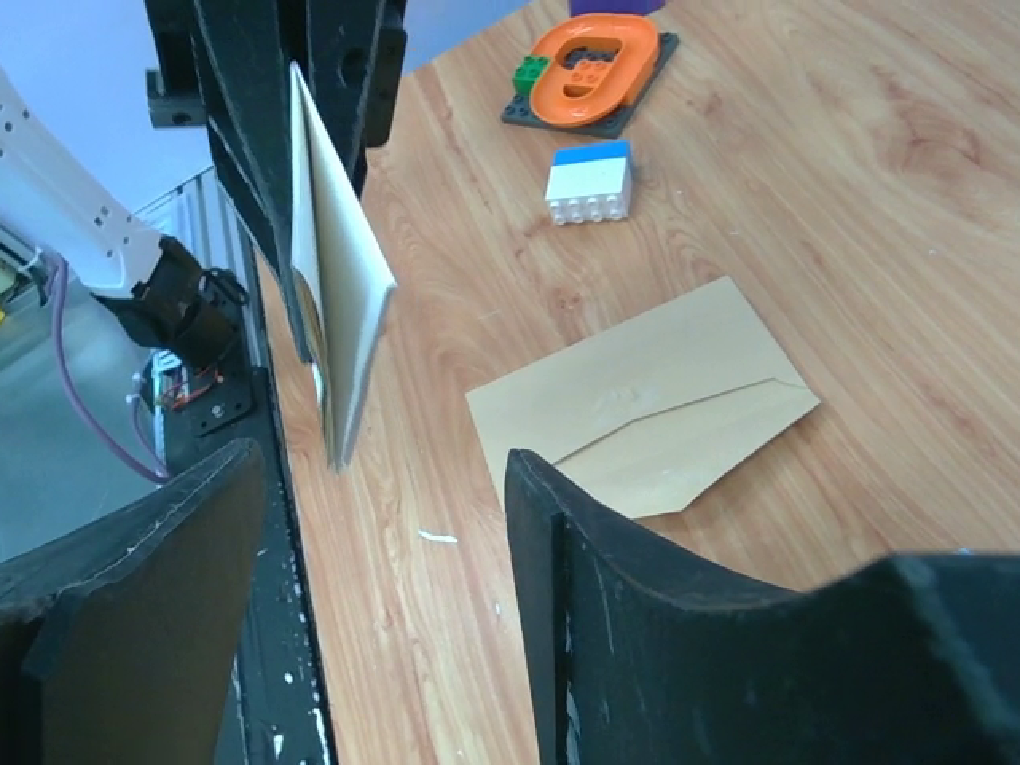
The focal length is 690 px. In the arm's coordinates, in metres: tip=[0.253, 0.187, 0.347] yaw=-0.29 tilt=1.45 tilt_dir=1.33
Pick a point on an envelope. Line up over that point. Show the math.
Envelope: pixel (647, 407)
Where the gripper would land: (613, 682)
Gap right in the picture ≈ 0.053 m
Gap up in the picture ≈ 0.179 m
Picture right, in the arm's axes = (cos(yaw), sin(yaw)) = (cos(-0.29), sin(-0.29)) = (0.958, -0.286)
Picture up, in the arm's axes = (-sin(yaw), cos(yaw)) = (0.286, 0.958)
Move = gap right × picture right + gap up × picture up = 0.053 × (0.958, -0.286) + 0.179 × (0.286, 0.958) = (0.102, 0.156) m
Goal = tip + move = (0.253, 0.187) + (0.102, 0.156) = (0.355, 0.343) m
Distance to move = √(0.102² + 0.156²) = 0.186 m
Lined up before the move (within 0.02 m)? 0.186 ≥ 0.02, so no
